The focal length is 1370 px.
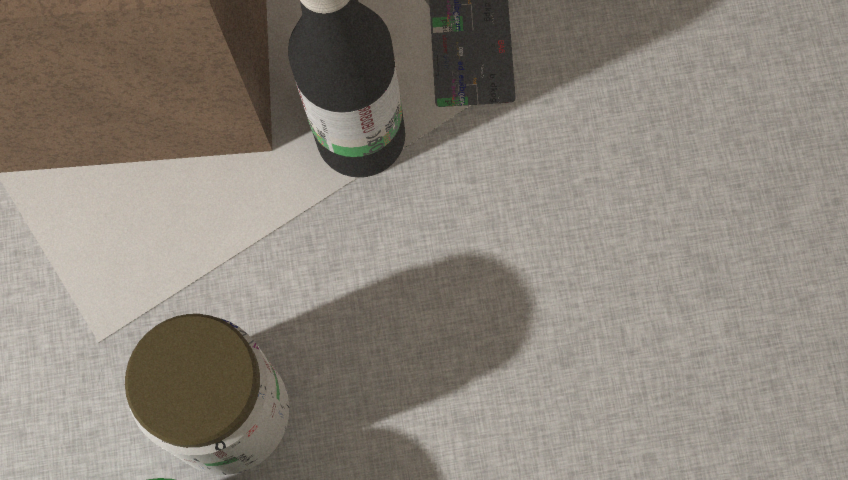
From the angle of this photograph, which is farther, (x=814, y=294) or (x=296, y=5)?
(x=296, y=5)

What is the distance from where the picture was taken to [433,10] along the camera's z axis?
3.073 feet

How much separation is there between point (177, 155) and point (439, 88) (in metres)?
0.181

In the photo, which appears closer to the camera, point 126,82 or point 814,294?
point 126,82

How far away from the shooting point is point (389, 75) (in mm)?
789

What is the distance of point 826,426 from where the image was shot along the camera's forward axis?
33.35 inches

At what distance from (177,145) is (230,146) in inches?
1.36

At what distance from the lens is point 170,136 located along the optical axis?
875mm

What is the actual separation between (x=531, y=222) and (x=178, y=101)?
0.788 ft

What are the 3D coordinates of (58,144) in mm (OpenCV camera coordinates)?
(-234, -61, 875)

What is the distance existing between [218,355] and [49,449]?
176 millimetres

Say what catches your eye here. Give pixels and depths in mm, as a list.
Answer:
- jar [206,394]: 751 mm

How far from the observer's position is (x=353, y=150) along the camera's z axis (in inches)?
33.68

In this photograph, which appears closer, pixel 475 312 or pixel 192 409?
pixel 192 409

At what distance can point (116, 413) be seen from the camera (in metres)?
0.868

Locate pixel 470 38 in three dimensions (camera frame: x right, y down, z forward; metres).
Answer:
(0.032, -0.137, 0.929)

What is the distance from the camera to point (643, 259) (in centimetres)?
88.2

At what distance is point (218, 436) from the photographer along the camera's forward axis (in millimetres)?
746
